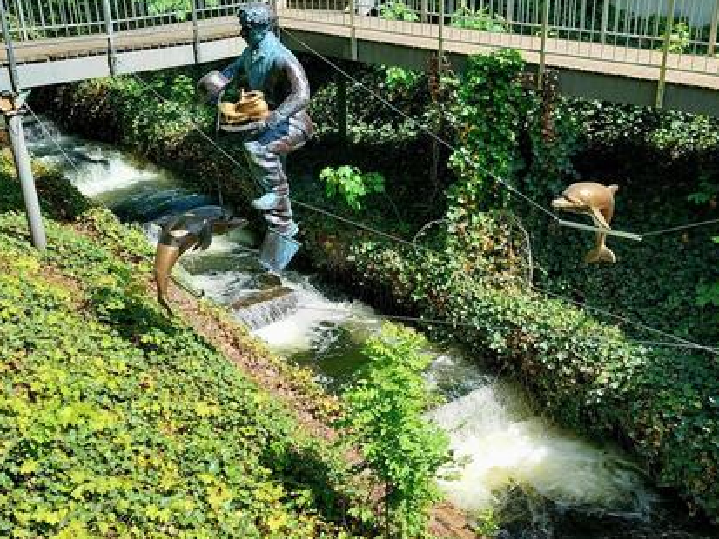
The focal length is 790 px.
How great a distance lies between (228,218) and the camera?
346 inches

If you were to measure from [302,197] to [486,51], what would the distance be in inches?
167

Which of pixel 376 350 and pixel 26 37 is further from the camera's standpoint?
pixel 26 37

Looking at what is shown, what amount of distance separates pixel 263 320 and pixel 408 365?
17.3 ft

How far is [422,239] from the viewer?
1212 centimetres

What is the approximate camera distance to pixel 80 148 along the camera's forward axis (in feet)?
56.4

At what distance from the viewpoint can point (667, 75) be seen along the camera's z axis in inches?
380

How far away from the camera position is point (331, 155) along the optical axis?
48.2 ft

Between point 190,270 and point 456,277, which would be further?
point 190,270

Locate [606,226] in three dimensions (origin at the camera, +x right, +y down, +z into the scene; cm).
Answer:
(217, -37, 702)

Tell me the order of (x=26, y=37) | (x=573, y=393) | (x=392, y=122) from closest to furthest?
(x=573, y=393) → (x=26, y=37) → (x=392, y=122)

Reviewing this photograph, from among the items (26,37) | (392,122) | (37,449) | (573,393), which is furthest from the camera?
(392,122)

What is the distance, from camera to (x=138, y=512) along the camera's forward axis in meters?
6.37

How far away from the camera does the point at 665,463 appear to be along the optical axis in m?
8.83

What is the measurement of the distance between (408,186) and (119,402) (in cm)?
691

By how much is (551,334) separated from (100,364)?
5.47 meters

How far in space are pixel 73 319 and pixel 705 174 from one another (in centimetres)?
831

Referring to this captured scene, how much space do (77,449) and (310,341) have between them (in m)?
5.15

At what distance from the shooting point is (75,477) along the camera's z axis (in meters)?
6.48

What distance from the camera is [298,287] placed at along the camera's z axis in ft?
42.4

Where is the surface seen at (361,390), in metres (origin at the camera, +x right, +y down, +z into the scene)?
(0.01, 1.09, 7.08)

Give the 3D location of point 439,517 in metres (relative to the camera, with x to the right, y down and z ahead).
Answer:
(0.83, 2.57, 8.10)

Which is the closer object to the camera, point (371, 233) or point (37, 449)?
point (37, 449)
